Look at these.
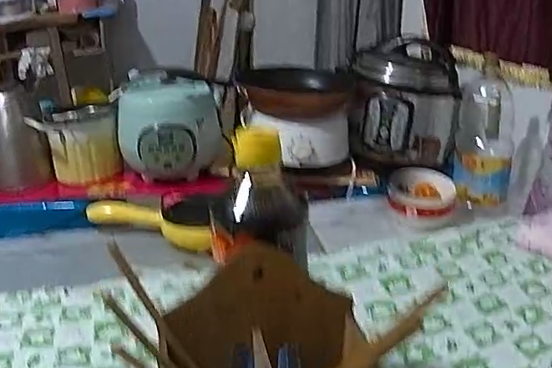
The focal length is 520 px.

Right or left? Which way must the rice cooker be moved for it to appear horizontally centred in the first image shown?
right
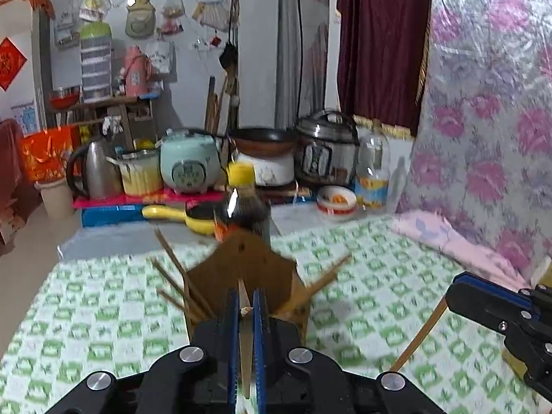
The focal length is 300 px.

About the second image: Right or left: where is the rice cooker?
left
